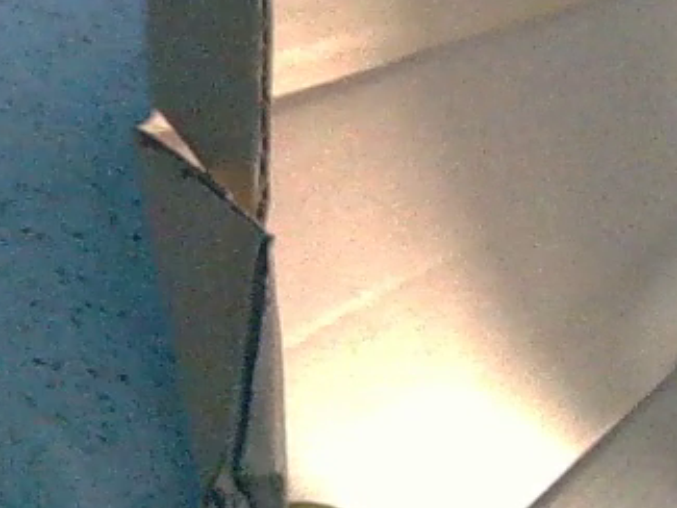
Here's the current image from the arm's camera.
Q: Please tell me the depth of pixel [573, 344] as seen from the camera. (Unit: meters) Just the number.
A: 0.27
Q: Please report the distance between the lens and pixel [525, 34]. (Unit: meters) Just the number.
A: 0.22
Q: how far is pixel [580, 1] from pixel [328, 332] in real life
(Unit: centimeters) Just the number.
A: 12
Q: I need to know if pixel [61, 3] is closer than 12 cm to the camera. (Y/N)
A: N
